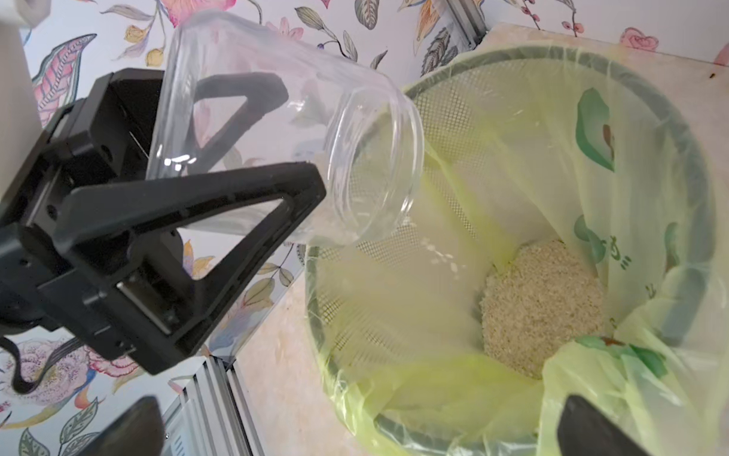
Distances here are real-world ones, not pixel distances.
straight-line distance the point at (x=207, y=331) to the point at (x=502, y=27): 26.2 inches
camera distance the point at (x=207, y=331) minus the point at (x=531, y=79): -4.4 inches
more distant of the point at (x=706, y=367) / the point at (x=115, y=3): the point at (x=115, y=3)
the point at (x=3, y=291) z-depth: 5.4 inches
